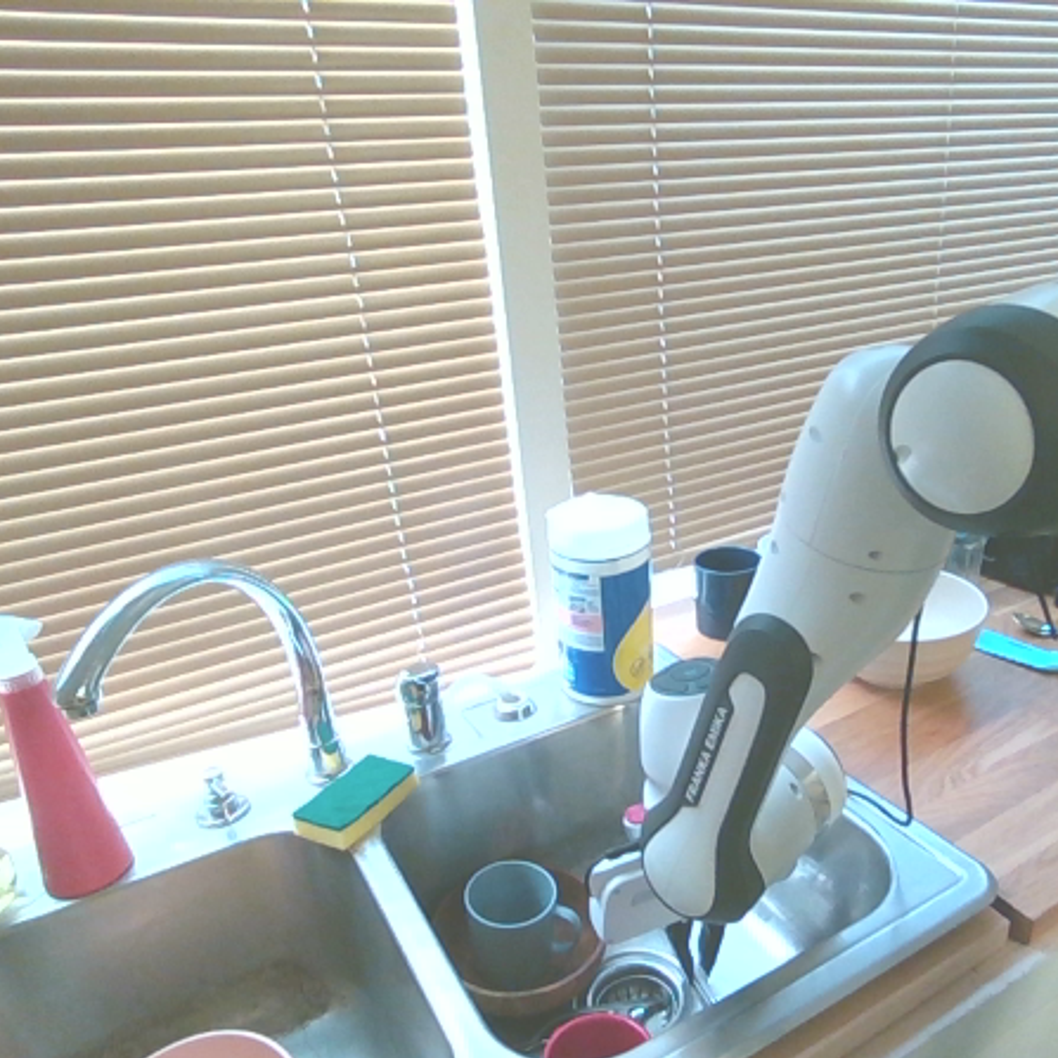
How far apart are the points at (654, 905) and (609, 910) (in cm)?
4.4
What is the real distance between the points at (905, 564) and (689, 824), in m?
0.233
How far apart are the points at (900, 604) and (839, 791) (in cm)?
20.7
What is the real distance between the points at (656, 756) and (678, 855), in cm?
11.7
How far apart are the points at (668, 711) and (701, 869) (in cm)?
13.6
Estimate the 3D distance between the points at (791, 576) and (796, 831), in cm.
21.0
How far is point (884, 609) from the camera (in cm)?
57.1
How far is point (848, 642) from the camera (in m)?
0.573
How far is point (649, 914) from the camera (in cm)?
82.7
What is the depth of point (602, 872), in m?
0.804
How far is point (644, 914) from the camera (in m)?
0.824
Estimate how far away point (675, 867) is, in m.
0.653
